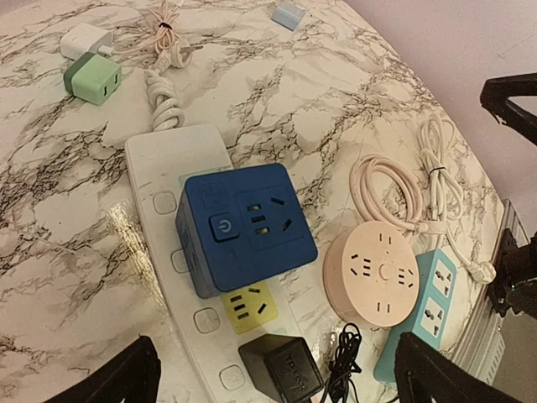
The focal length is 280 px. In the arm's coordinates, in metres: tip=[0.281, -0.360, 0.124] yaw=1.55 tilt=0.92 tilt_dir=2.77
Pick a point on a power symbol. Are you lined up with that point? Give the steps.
Power symbol: at (222, 227)
Where the gripper would land if lowered straight down: (222, 340)
Error right in the picture ≈ -0.015 m
Error up in the picture ≈ 0.056 m
Picture right, in the arm's axes = (cos(yaw), sin(yaw)) = (cos(1.55), sin(1.55)) = (0.021, 1.000)
Picture up, in the arm's axes = (-sin(yaw), cos(yaw)) = (-1.000, 0.021)
Move = error right × picture right + error up × picture up = -0.015 × (0.021, 1.000) + 0.056 × (-1.000, 0.021) = (-0.056, -0.014) m
New position = tip + move = (0.281, -0.360) + (-0.056, -0.014) = (0.225, -0.374) m
Length of the move = √((-0.056)² + (-0.014)²) = 0.058 m
Lined up (within 0.02 m)? 0.058 ≥ 0.02, so no
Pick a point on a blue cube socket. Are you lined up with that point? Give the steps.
Blue cube socket: at (252, 243)
Where the gripper would land if lowered straight down: (222, 340)
Error right in the picture ≈ 0.001 m
Error up in the picture ≈ 0.050 m
Picture right, in the arm's axes = (cos(yaw), sin(yaw)) = (cos(1.55), sin(1.55)) = (0.021, 1.000)
Picture up, in the arm's axes = (-sin(yaw), cos(yaw)) = (-1.000, 0.021)
Move = error right × picture right + error up × picture up = 0.001 × (0.021, 1.000) + 0.050 × (-1.000, 0.021) = (-0.050, 0.002) m
New position = tip + move = (0.281, -0.360) + (-0.050, 0.002) = (0.231, -0.358) m
Length of the move = √((-0.050)² + 0.002²) = 0.050 m
Lined up (within 0.02 m)? 0.050 ≥ 0.02, so no
